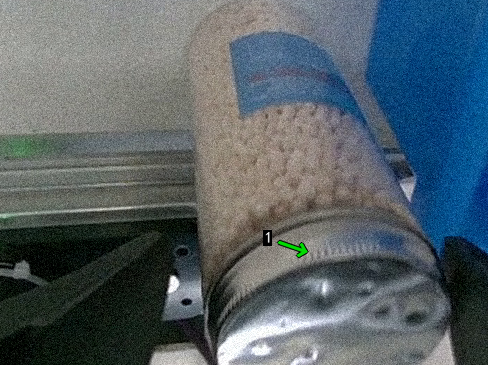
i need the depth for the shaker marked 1 0.112 m
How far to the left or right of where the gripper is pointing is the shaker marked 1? Right: 0.002 m
